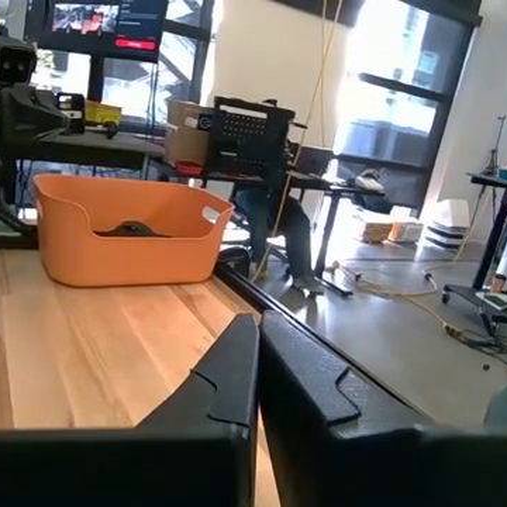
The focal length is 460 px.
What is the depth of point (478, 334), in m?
2.964
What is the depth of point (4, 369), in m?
0.409
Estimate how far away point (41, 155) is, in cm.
100.2
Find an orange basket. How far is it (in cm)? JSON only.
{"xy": [135, 203], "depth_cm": 76.7}
